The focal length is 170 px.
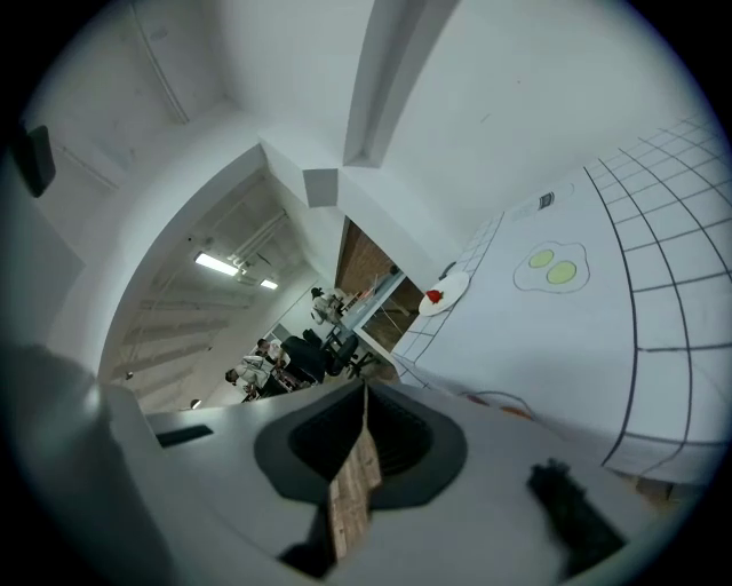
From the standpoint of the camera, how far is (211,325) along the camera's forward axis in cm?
378.4

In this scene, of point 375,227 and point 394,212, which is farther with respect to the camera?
point 375,227

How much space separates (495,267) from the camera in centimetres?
37.8

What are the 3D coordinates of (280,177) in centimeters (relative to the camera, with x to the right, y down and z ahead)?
(-64.3, -85.3, 108.1)

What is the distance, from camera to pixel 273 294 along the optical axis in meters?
4.652

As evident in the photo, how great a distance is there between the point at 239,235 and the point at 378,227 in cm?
297.2

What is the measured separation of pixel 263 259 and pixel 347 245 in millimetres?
2592

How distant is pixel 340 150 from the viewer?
723mm

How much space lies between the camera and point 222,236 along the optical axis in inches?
91.56

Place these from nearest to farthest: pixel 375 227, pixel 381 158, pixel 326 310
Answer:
pixel 381 158 < pixel 375 227 < pixel 326 310

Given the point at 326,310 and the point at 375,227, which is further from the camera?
the point at 326,310

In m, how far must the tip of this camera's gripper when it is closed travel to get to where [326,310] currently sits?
3.847

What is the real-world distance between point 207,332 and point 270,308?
197.3 cm

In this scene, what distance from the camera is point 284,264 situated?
4.741m

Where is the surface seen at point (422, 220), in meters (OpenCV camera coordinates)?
(0.307, -0.396, 0.893)

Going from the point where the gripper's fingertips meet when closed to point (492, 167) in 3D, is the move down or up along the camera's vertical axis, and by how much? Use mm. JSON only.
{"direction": "up", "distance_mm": 502}

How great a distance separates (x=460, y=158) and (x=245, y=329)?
5.709 metres

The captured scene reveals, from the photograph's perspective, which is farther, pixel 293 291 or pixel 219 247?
pixel 293 291

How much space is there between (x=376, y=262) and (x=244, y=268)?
9.830ft

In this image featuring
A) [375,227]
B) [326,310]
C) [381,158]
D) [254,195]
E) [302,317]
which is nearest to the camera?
[381,158]

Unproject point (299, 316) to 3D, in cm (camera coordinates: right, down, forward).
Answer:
(-192.6, 69.3, 471.0)

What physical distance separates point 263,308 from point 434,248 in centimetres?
501.0

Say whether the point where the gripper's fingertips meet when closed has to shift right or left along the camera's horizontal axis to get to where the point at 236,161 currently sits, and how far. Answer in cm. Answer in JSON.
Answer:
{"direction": "left", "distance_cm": 90.0}

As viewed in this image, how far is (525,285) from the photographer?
0.253m

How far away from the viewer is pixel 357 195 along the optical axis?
3.009 feet

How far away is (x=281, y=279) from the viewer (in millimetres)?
4720

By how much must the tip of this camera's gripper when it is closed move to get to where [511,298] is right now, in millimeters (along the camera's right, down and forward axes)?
(273, -42, 158)
